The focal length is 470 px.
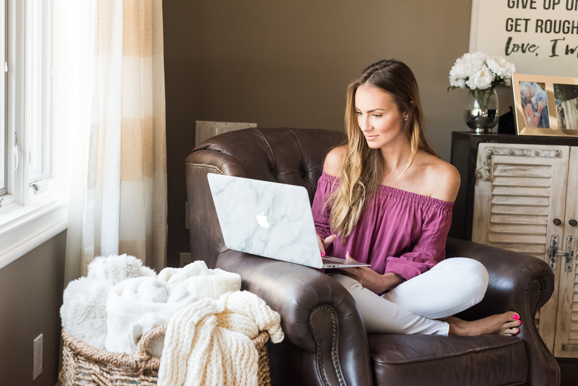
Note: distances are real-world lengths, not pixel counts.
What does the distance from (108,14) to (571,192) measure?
1.85 meters

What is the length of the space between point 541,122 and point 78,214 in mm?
1875

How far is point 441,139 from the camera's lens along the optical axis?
7.82 feet

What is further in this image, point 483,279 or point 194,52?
point 194,52

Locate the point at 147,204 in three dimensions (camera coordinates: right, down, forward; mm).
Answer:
(-508, 40, 1678)

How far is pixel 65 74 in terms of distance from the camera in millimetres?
1570

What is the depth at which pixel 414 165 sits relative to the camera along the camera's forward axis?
1.59 m

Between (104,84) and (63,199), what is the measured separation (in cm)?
39

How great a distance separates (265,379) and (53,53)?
4.16ft

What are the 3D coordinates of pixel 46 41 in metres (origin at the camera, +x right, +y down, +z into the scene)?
(-0.80, -0.50, 1.56)

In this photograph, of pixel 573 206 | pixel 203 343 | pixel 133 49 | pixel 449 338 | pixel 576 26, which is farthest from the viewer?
pixel 576 26

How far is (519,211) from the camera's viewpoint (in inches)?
76.0

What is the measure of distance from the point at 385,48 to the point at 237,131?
0.98m

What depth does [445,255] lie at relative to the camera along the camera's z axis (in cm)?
162

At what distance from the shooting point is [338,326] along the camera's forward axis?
3.57 ft

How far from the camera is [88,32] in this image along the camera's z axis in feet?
4.73

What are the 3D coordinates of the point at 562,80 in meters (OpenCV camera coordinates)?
(1.20, -0.49, 2.06)

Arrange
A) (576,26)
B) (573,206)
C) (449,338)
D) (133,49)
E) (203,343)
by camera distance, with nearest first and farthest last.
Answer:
1. (203,343)
2. (449,338)
3. (133,49)
4. (573,206)
5. (576,26)

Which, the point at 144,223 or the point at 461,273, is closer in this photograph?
the point at 461,273

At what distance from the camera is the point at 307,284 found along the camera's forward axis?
1.07 metres

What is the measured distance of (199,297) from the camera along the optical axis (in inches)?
44.8

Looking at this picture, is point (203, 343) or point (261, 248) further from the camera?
point (261, 248)

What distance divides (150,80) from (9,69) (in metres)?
0.50
